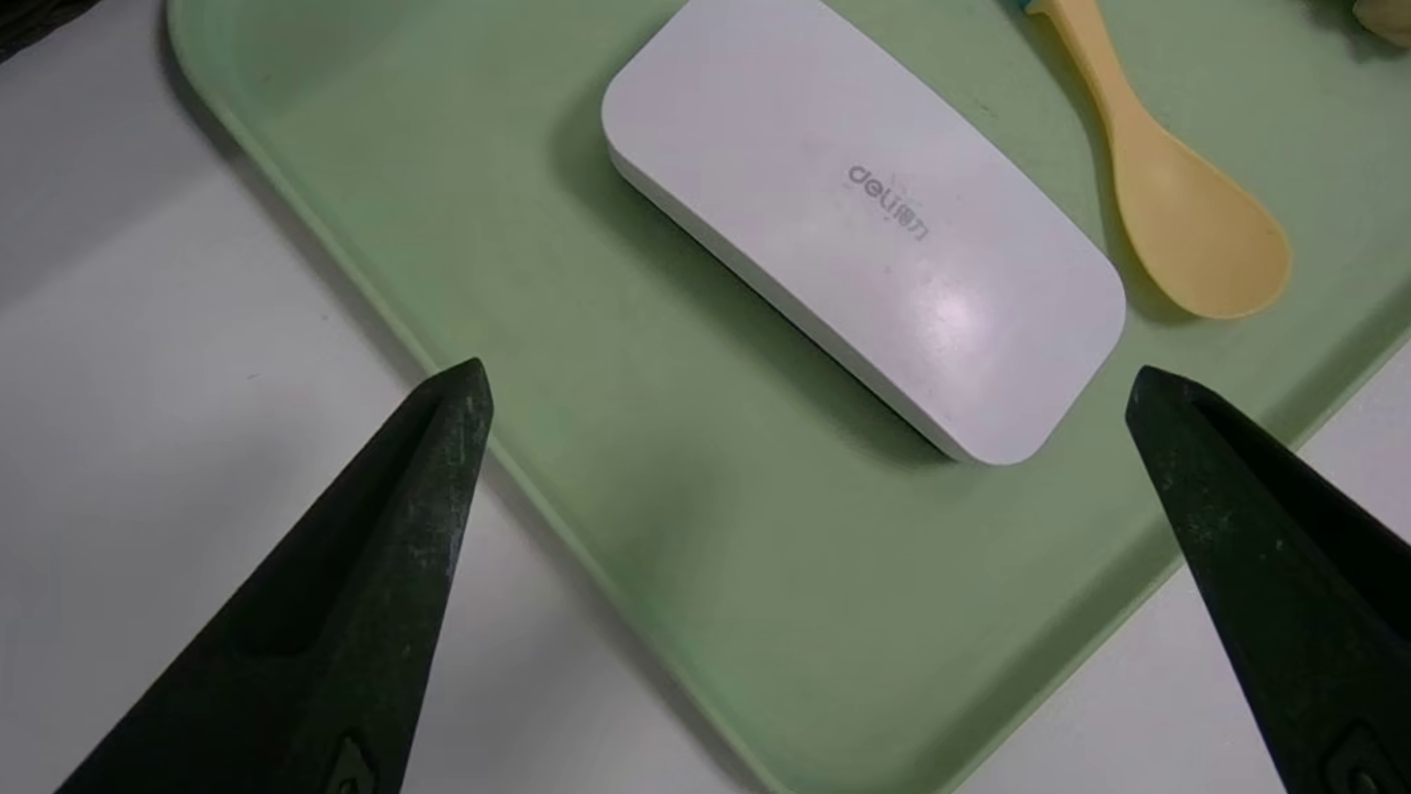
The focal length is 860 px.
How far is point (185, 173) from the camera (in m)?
0.20
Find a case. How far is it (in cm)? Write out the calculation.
Location: (862, 203)
Opposite edges: (658, 31), (1079, 393)
Size in pixels = sqrt((1079 - 658)^2 + (393 - 31)^2) = 555 px
Real size ≈ 12.9 cm
Distance from the camera = focal length * real size / size in pixels = 860 * 12.9 / 555 = 20.0 cm
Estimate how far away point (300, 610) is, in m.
0.08
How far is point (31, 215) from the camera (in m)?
0.20
